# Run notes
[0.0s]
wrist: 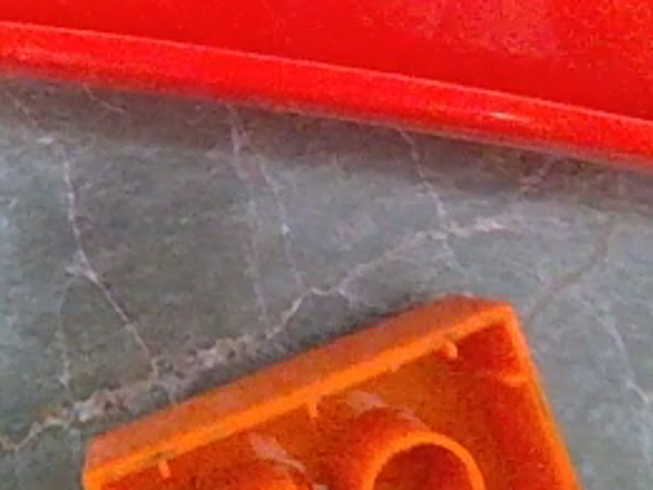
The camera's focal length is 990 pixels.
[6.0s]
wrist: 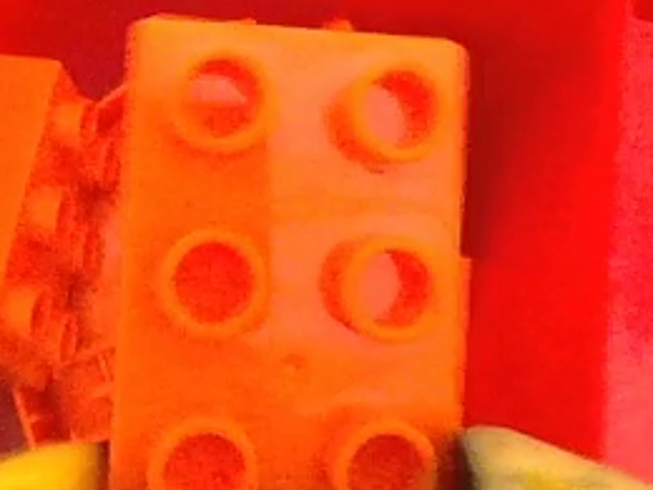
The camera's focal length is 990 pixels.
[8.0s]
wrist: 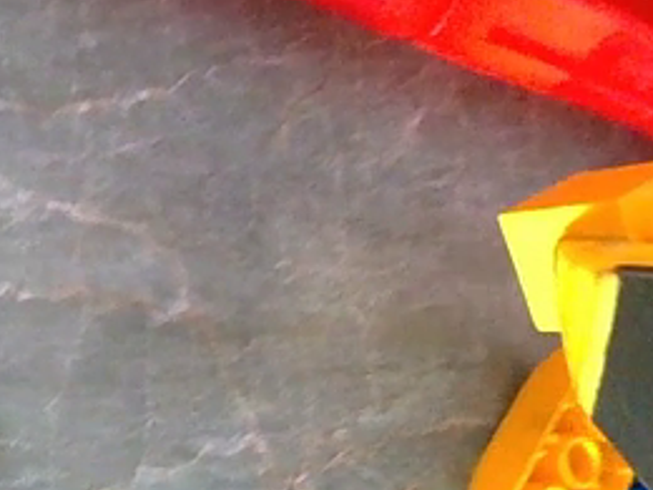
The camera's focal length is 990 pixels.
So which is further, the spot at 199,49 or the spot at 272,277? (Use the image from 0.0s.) The spot at 272,277
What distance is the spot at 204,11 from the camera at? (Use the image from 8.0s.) 25.3 cm
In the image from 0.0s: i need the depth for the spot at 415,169 13.0 cm
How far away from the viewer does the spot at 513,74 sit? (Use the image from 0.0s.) 9.7 cm
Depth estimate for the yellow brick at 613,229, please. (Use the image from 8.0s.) 24.1 cm
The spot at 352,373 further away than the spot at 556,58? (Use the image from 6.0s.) No
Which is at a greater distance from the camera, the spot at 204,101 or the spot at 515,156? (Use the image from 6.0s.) The spot at 515,156
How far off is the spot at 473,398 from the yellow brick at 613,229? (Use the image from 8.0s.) 7.0 cm
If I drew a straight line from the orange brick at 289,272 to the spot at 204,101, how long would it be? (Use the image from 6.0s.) 1.6 cm
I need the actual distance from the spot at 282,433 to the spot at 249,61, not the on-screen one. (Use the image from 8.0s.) 9.5 cm
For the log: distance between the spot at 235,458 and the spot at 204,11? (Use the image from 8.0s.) 11.3 cm
